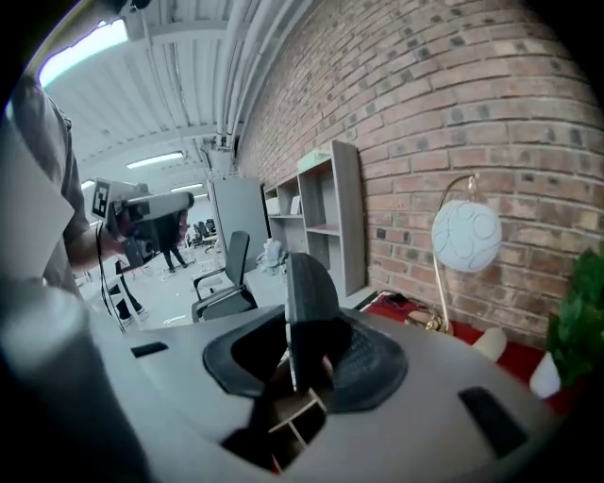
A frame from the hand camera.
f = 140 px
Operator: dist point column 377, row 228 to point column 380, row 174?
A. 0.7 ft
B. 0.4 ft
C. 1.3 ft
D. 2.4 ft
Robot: A. 0.7 ft
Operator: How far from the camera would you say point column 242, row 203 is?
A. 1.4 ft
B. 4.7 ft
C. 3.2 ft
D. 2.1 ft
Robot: B. 4.7 ft
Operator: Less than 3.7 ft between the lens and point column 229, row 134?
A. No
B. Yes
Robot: A. No
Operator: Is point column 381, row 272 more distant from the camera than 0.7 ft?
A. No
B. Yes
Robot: B. Yes
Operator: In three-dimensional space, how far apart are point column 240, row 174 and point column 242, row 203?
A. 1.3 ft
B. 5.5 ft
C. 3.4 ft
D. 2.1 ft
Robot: B. 5.5 ft
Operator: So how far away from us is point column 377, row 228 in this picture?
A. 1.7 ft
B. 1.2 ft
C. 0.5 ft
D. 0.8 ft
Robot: A. 1.7 ft
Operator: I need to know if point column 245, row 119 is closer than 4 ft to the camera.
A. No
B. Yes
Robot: A. No
